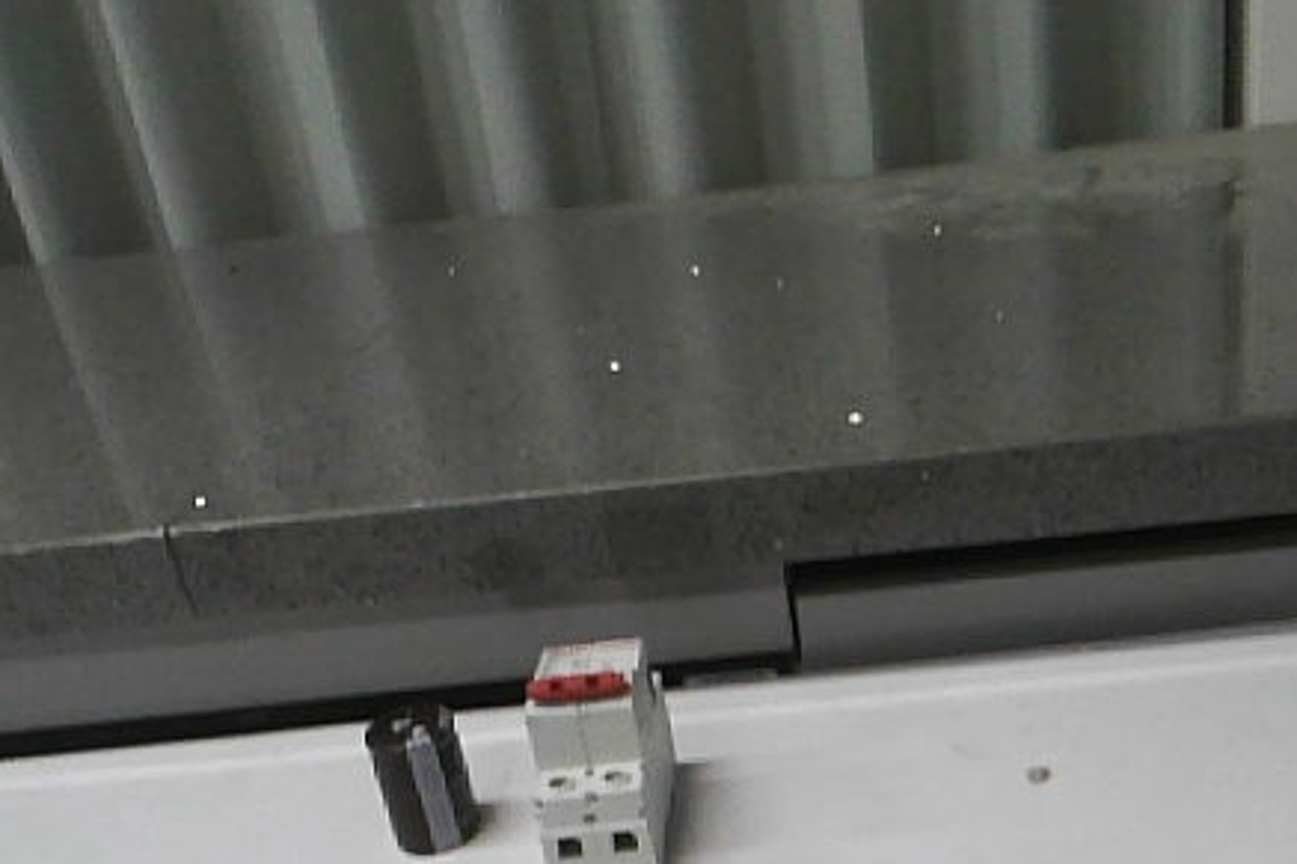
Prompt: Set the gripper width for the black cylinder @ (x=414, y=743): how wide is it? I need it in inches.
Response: ~1.1 in.

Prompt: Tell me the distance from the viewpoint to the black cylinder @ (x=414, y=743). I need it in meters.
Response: ~0.489 m.

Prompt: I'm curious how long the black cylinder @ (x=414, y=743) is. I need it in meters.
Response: ~0.050 m.

